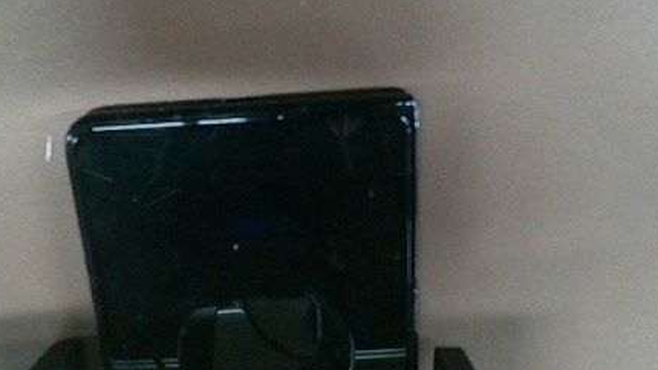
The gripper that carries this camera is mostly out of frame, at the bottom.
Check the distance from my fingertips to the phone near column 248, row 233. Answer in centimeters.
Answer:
about 5.8 cm
